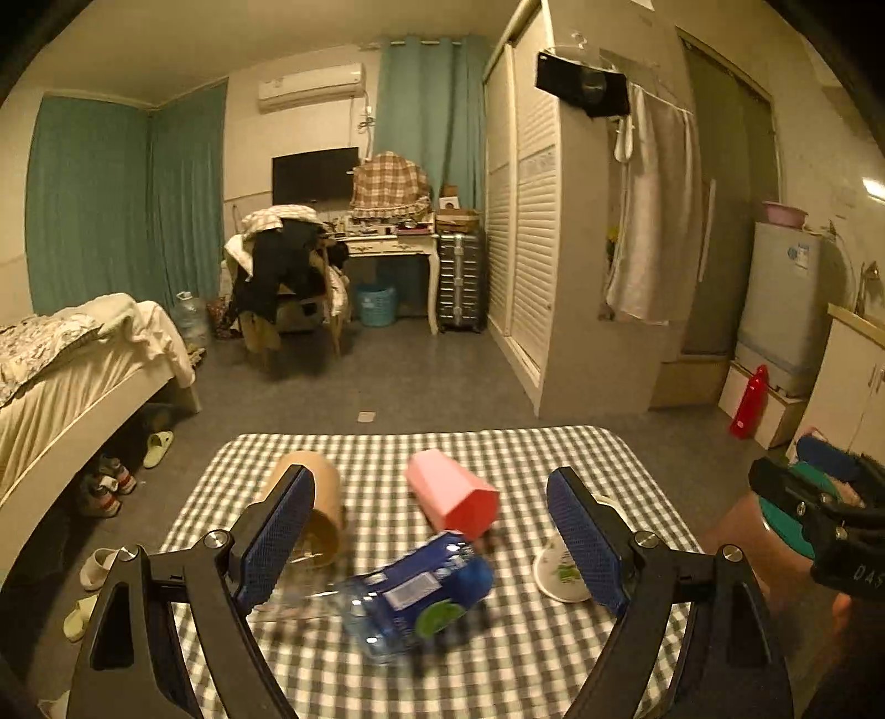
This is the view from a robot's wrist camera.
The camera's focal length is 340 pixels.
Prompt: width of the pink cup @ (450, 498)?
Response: Around 6.5 cm, I'd say.

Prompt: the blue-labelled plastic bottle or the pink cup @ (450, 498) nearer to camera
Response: The blue-labelled plastic bottle, it seems.

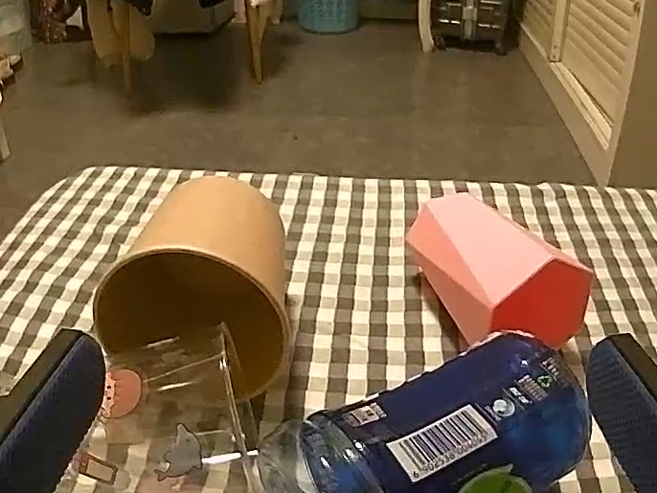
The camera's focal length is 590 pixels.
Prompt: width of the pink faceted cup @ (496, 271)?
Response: Around 6.2 cm, I'd say.

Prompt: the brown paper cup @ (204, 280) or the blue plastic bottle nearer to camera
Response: The blue plastic bottle, it seems.

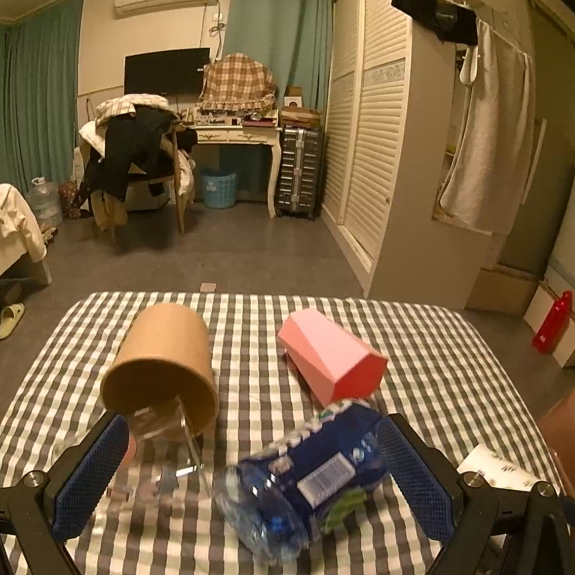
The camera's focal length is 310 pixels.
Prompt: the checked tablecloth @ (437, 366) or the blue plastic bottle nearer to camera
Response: The blue plastic bottle, it seems.

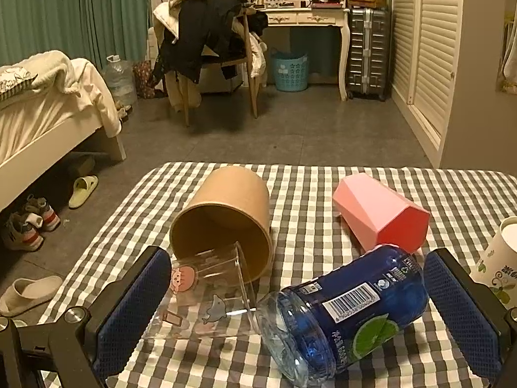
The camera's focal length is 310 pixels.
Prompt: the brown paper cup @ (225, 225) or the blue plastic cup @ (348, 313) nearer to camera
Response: The blue plastic cup, it seems.

